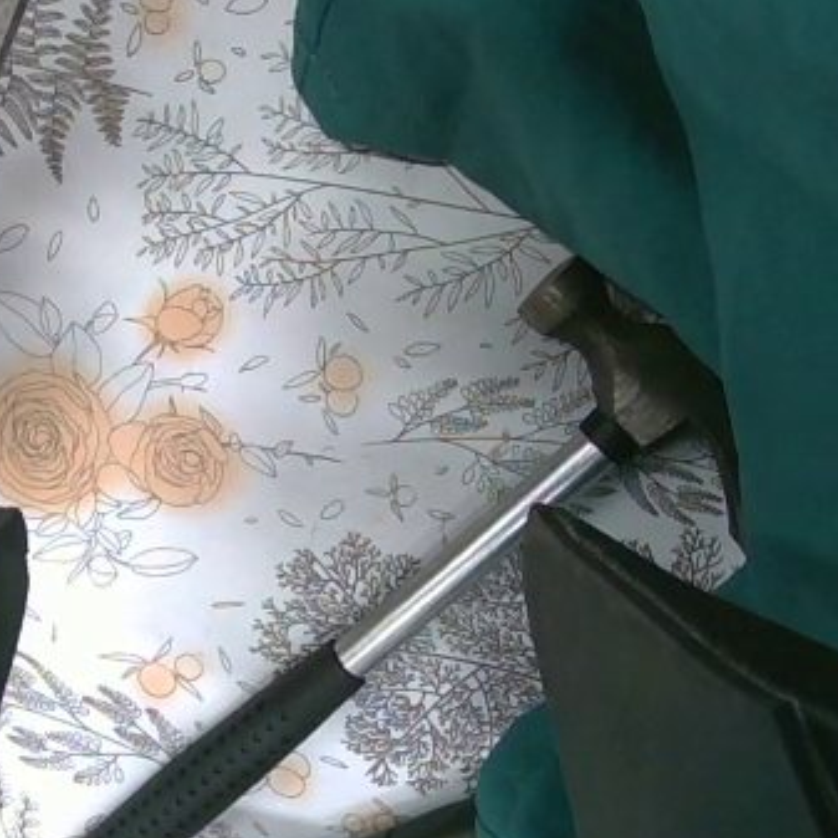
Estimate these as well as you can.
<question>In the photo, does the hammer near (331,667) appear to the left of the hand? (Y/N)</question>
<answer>N</answer>
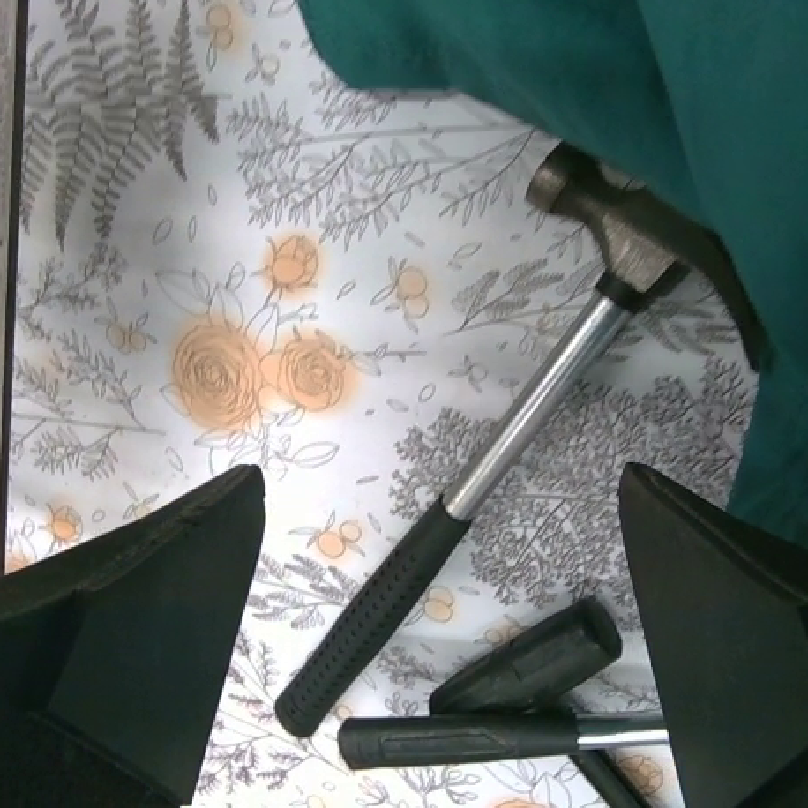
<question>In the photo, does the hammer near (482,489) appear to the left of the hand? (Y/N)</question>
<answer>N</answer>
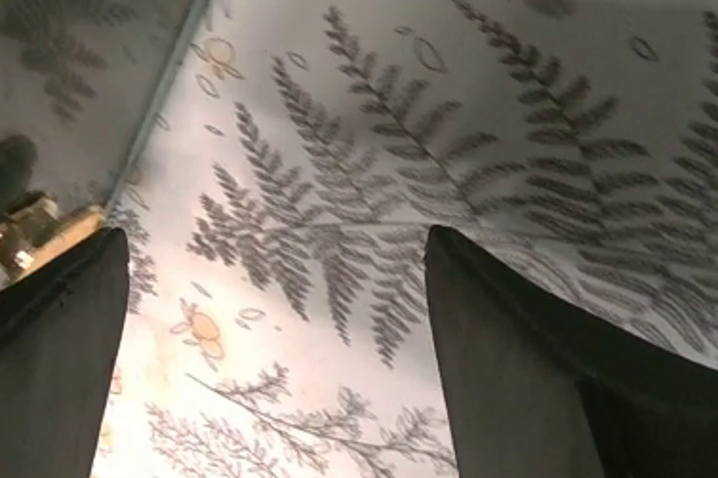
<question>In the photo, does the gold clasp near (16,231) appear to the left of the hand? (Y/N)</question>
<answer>Y</answer>
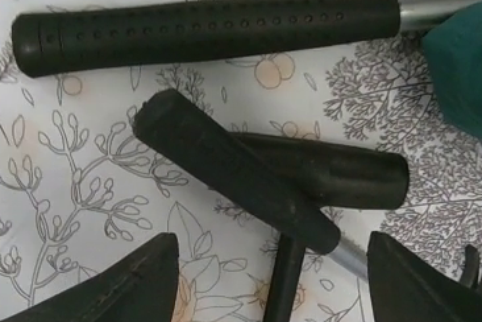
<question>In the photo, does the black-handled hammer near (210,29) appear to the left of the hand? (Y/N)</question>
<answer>Y</answer>
